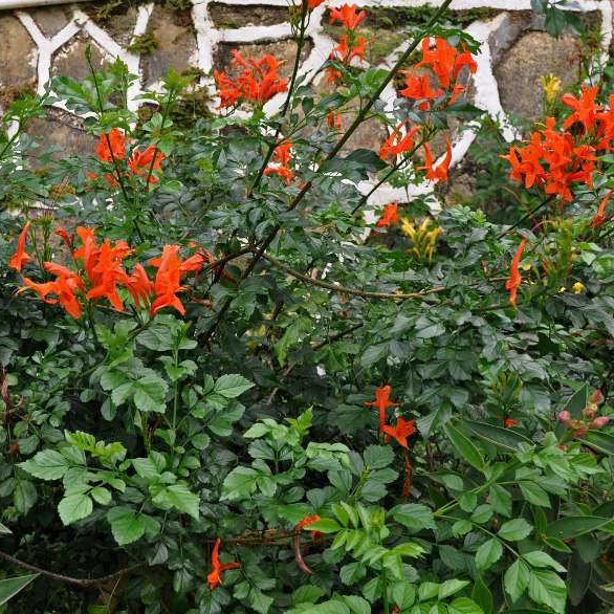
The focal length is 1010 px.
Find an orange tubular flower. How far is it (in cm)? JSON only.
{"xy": [514, 276], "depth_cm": 102.5}
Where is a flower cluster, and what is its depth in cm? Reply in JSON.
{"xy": [604, 139], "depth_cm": 121.5}
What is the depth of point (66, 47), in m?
2.293
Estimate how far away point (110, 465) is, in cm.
97.1
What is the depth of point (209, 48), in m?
2.321
